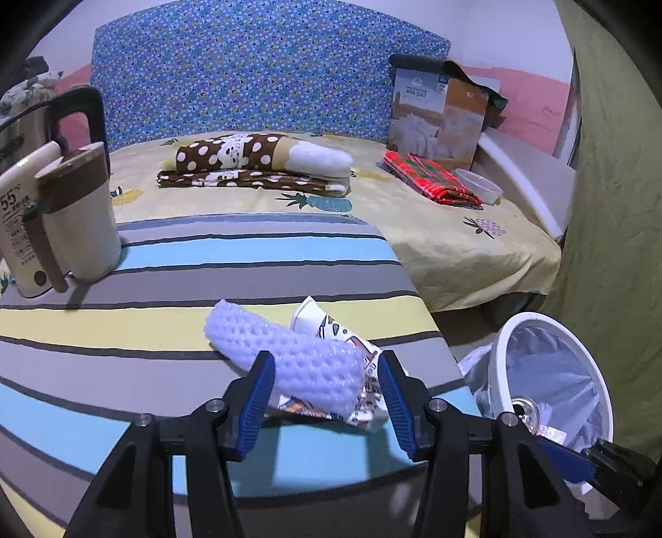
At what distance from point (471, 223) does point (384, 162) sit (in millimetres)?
438

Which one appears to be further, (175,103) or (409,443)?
(175,103)

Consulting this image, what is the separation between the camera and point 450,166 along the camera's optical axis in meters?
1.011

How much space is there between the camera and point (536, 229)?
28.78 inches

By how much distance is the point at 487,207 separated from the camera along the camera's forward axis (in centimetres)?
81.3

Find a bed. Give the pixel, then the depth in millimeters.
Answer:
[435,231], 540 millimeters

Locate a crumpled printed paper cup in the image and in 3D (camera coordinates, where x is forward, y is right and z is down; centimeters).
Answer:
(374, 399), at (13.3, 2.6, 6.1)

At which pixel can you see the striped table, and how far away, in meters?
(165,323), 0.177 meters

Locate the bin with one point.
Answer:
(555,372)

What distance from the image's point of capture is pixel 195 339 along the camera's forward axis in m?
0.173

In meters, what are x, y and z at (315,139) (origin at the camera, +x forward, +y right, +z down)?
(1.055, -0.062, -0.711)

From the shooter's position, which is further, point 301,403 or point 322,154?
point 322,154

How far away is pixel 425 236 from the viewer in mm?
517

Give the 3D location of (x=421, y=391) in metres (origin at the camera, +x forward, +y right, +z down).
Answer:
(0.085, 0.035, 0.037)

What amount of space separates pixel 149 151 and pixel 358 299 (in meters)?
1.095

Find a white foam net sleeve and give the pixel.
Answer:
[289,355]

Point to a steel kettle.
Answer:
(25, 128)

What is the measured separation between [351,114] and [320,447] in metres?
1.409

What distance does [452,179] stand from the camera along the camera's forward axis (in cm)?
81.6

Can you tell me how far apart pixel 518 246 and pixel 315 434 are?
0.776m

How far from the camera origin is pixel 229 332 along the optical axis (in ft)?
0.492

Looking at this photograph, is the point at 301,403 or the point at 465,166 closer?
the point at 301,403

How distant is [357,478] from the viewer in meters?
0.121
